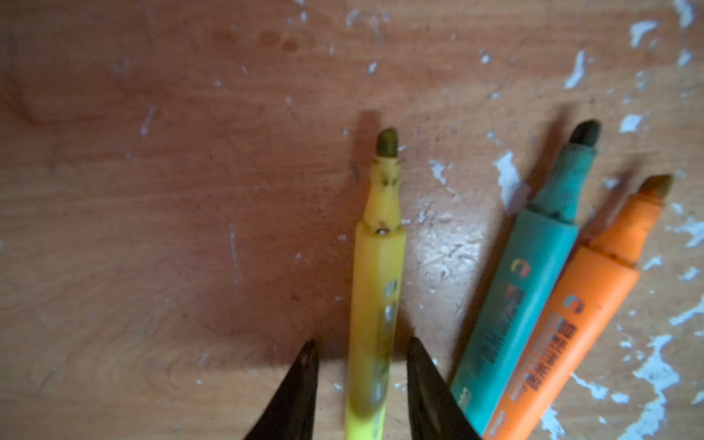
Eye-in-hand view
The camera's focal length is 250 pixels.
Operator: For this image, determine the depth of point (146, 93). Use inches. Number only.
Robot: 2.6
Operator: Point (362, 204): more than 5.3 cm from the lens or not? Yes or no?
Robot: yes
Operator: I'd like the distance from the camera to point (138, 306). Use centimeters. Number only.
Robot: 8.7
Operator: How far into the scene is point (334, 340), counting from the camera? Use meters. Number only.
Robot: 0.095
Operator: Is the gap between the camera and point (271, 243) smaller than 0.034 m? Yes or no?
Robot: no
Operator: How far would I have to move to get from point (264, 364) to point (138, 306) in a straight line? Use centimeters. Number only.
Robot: 4.9
